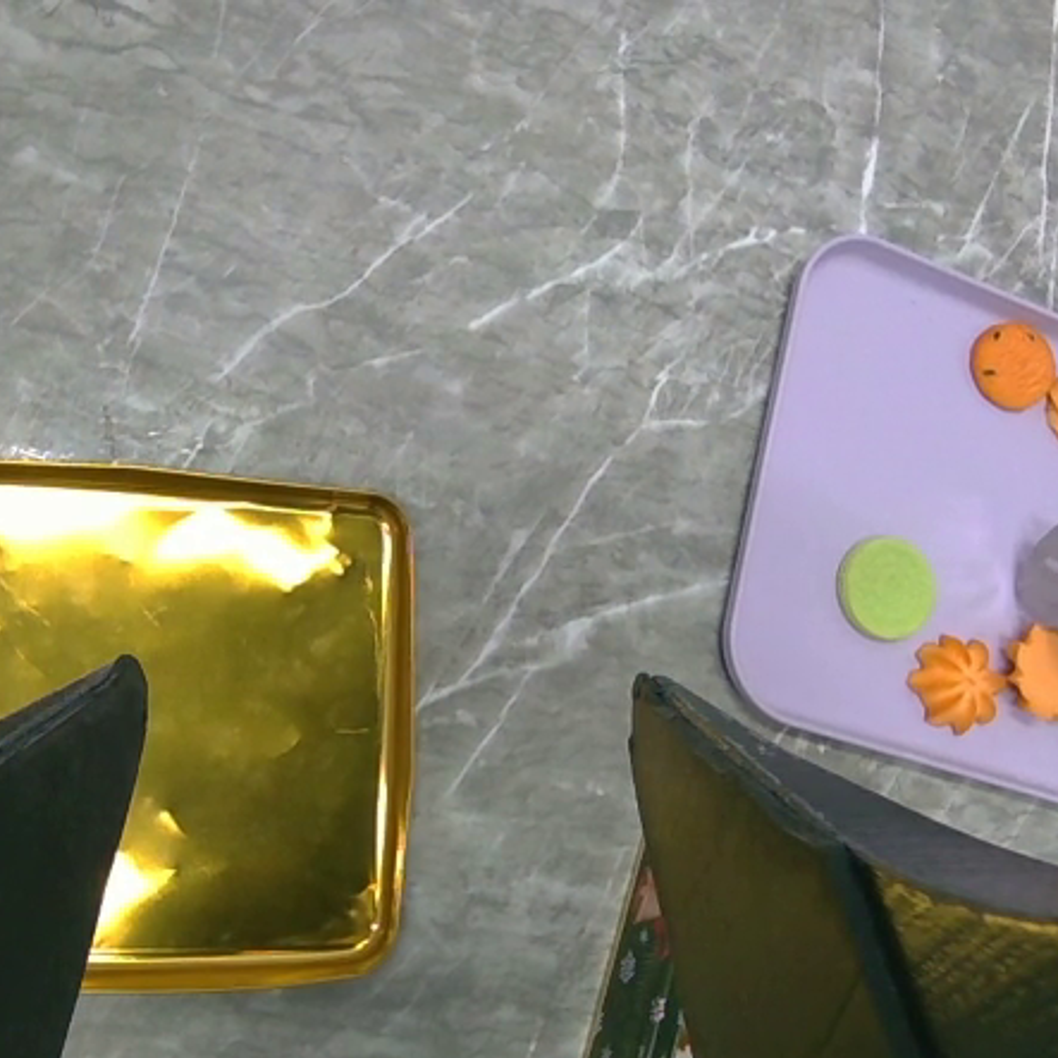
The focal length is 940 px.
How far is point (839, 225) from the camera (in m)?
0.426
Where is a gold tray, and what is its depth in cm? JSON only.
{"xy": [259, 595], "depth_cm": 34.5}
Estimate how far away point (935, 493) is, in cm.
41.8
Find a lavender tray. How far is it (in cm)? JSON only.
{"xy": [884, 440], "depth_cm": 41.6}
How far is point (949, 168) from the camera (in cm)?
44.4
